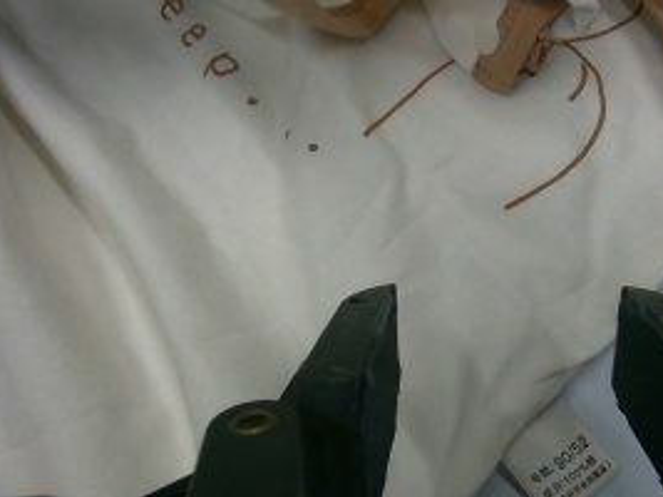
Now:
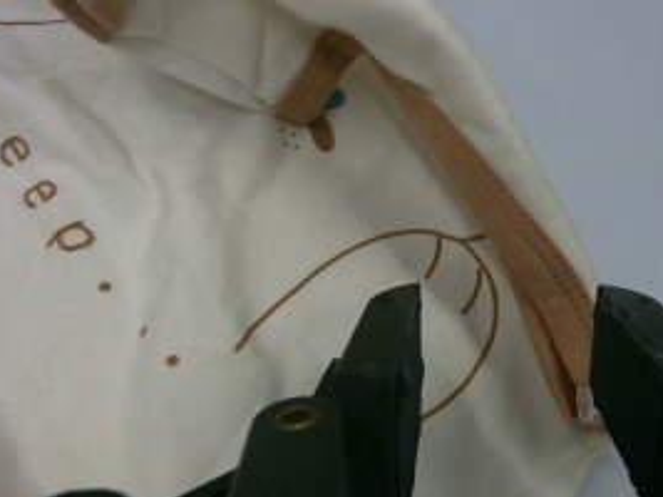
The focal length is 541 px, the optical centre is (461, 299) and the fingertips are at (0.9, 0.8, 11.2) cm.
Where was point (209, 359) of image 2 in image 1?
[344, 143]
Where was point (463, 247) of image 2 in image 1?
[565, 50]
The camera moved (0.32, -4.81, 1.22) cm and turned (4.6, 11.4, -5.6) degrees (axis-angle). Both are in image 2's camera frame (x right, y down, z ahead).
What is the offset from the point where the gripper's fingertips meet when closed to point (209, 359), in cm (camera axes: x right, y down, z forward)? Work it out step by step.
Same point in image 1: (344, 143)
Lens distortion: small
Corrected for the turn = (344, 143) rotated by (-4.6, -11.4, 5.6) degrees = (243, 165)
Shift in y = 165 - 359 = -194 px
Pixels from centre = 165 - 299 = -134 px
Depth = (focal length * move down - pixels from centre * move ahead) / shift = (541 * (-4.81) - (-134) * 1.22) / (-194) = (-2602.21 - (-163.48)) / (-194) = -2438.73 / (-194) = 12.6 cm
Right of the camera = (x - centre x) * depth / focal length = (209 - 461) * 12.6 / 541 = -5.9 cm
Down from the camera = (y - centre y) * depth / focal length = (359 - 299) * 12.6 / 541 = 1.4 cm
From the fingertips = (right, down, depth) - fingertips = (-5.9, 1.4, 12.6) - (0.9, 0.8, 11.2) = (-6.8, 0.6, 1.4) cm
Would the fingertips close on that exact spot? no
